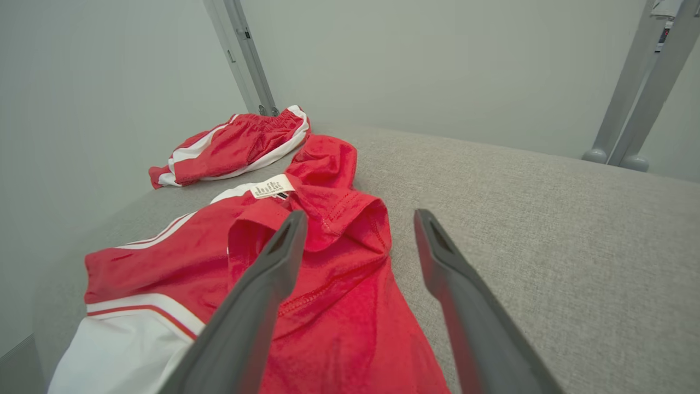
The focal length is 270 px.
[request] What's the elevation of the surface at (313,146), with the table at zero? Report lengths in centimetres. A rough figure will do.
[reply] About 6 cm
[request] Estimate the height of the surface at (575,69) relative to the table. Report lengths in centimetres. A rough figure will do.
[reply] About 3 cm
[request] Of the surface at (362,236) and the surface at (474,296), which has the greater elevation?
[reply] The surface at (474,296)
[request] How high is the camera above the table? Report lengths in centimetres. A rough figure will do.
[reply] About 18 cm
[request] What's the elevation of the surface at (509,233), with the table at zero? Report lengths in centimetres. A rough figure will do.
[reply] About 0 cm
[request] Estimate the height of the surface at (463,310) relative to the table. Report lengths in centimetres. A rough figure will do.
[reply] About 11 cm
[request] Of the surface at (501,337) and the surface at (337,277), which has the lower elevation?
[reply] The surface at (337,277)
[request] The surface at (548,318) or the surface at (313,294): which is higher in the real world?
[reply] The surface at (313,294)
